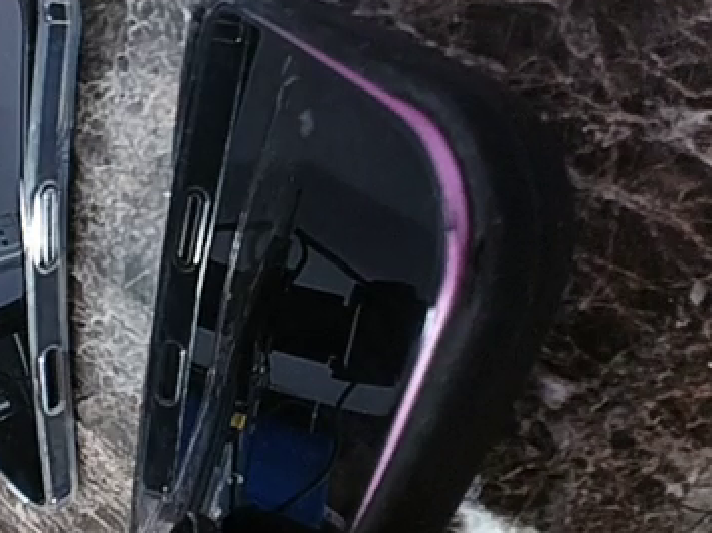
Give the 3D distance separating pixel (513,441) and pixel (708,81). about 6.1 cm
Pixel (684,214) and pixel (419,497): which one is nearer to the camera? pixel (419,497)
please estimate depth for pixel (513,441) about 10.6 cm
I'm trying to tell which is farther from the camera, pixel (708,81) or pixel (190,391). pixel (190,391)
